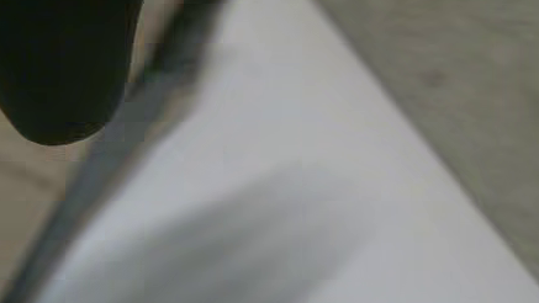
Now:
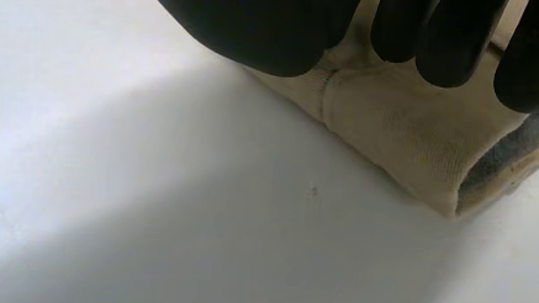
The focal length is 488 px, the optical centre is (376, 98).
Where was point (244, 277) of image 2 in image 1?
out of view
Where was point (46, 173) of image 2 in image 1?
out of view
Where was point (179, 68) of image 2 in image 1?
out of view
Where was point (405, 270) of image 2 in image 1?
out of view
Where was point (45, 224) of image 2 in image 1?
out of view
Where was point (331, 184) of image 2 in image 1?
out of view
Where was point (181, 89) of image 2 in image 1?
out of view
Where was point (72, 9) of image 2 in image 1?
out of view
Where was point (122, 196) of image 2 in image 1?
out of view
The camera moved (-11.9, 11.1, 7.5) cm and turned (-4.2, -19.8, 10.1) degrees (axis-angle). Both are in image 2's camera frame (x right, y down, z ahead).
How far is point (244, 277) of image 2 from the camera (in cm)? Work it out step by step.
Match in image 1: out of view, so can't triangulate
Depth by eye: about 10.5 cm
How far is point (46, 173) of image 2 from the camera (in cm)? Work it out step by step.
Match in image 1: out of view, so can't triangulate
Depth by eye: about 10.9 cm
